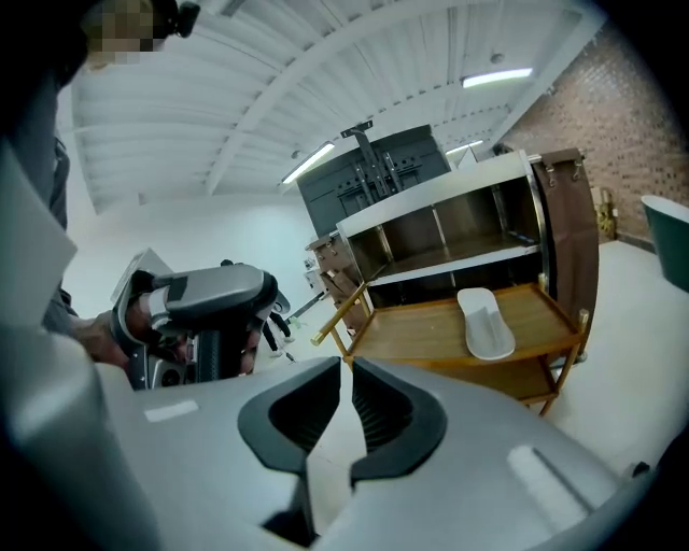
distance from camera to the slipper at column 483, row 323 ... 329 mm
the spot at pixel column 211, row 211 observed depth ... 2172 mm
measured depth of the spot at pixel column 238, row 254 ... 2474 mm
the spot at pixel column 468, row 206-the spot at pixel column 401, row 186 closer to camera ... The spot at pixel column 468, row 206
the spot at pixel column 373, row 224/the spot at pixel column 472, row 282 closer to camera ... The spot at pixel column 373, row 224
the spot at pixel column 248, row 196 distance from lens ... 2787 mm
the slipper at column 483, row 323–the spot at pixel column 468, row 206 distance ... 728 mm
